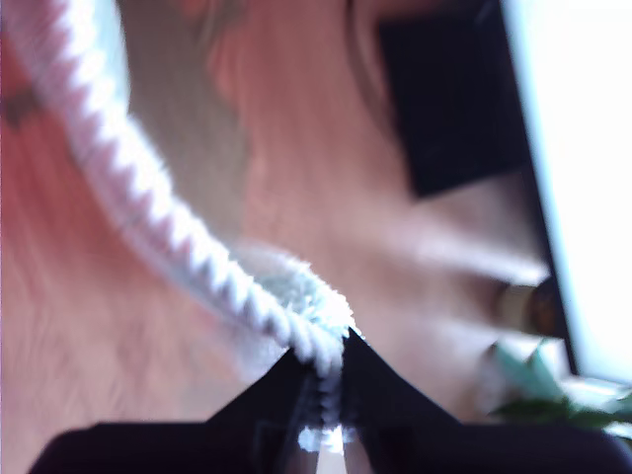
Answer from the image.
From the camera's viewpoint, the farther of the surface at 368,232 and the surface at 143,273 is the surface at 368,232.
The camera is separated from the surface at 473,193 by 0.504 m.
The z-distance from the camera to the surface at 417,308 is 0.470 m.
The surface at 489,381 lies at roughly 0.509 m from the camera.
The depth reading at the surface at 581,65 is 0.323 m.
